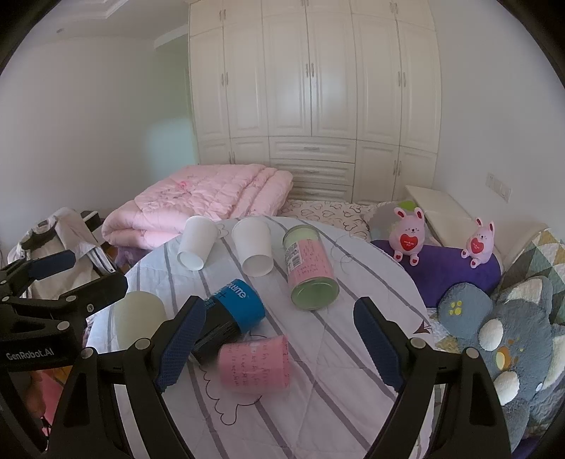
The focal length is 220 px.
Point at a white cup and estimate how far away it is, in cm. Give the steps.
Position in the image: (250, 233)
Endpoints: (246, 218), (262, 275)
Apparent size = √((262 − 246)² + (275 − 218)²) = 59 px
Physical size ≈ 10.3 cm
Distance from the camera = focal length × physical size ÷ apparent size = 220 × 10.3 ÷ 59 = 38.4 cm
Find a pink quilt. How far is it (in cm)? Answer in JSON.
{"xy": [212, 191], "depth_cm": 115.5}
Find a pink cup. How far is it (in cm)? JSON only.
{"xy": [251, 367], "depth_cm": 17.9}
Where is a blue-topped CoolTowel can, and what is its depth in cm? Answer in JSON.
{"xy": [234, 309], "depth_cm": 23.7}
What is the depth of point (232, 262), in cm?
39.1
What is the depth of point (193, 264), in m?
0.369
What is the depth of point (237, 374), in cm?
17.9
